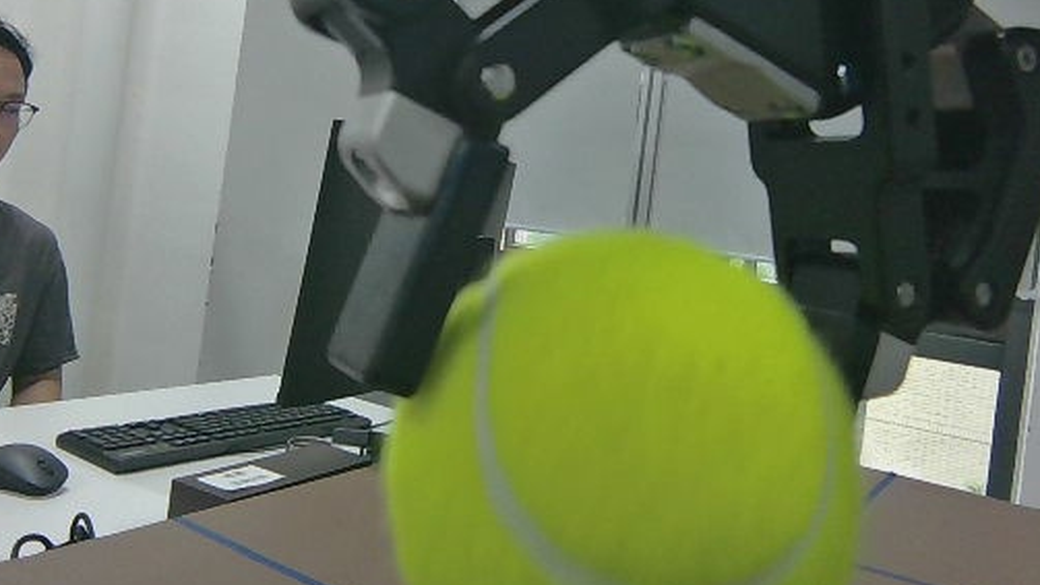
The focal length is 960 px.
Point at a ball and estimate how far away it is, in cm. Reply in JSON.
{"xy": [621, 482], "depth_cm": 12.3}
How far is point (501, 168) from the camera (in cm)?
13.8
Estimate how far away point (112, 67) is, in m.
2.425
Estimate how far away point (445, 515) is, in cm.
13.1
